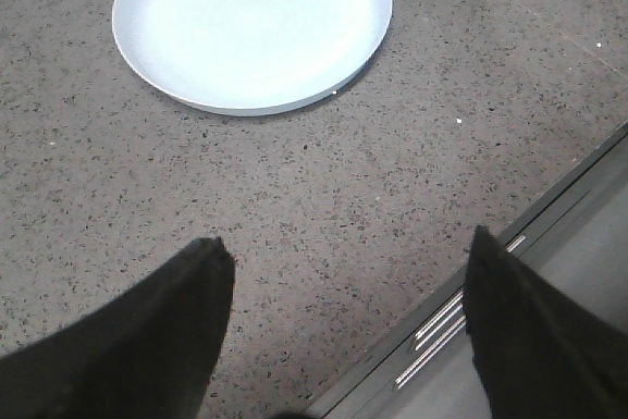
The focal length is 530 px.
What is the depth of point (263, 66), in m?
0.350
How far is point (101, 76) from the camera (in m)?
0.350
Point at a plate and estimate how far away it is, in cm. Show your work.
Pixel: (243, 16)
Edges: (112, 17), (390, 17)
Size in pixels = 390 − 112 = 278 px
Real size ≈ 18.3 cm
Distance = focal length × real size / size in pixels = 530 × 18.3 / 278 = 34.9 cm
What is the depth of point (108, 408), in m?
0.072
